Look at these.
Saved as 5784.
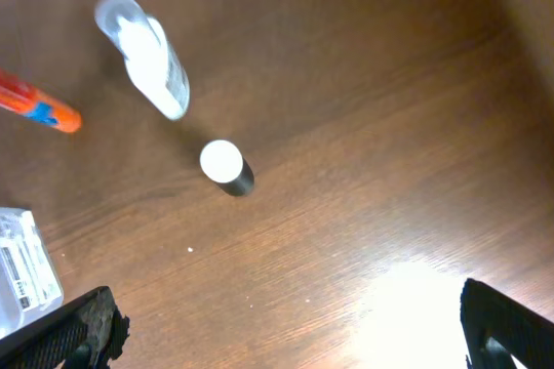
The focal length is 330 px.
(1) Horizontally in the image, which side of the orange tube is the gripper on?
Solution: Right.
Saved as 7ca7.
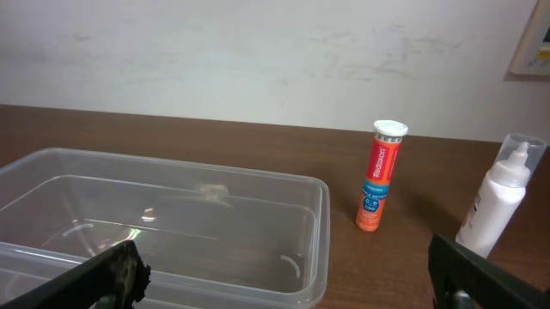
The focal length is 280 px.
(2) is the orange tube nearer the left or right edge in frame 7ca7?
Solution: Right.
